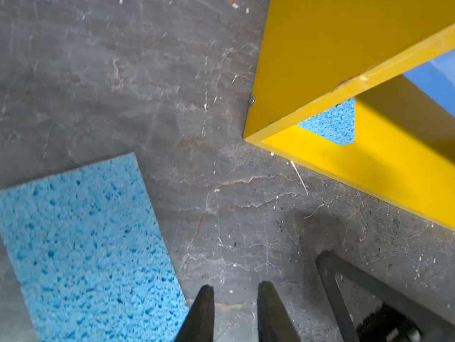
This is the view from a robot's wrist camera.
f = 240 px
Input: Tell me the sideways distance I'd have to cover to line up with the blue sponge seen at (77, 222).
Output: 96 mm to the left
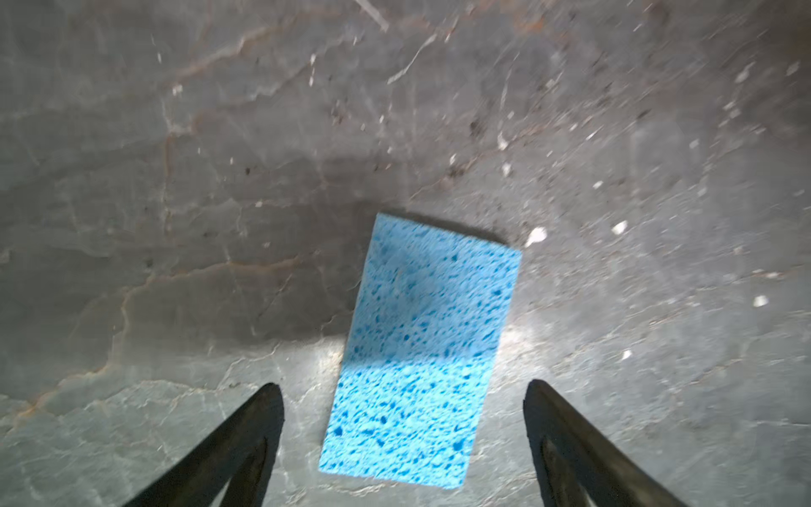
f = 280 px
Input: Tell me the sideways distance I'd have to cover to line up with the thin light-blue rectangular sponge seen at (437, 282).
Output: 16 mm to the right
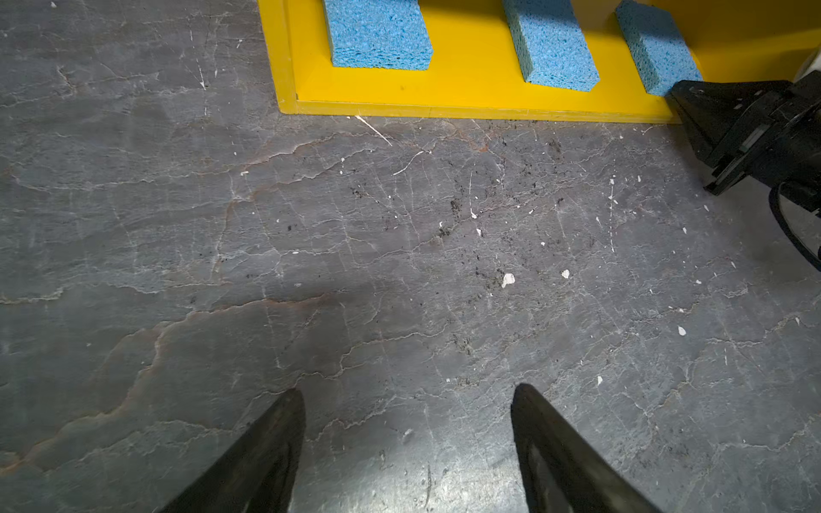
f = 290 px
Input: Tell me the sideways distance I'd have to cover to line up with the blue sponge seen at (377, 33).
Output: 23 mm to the left
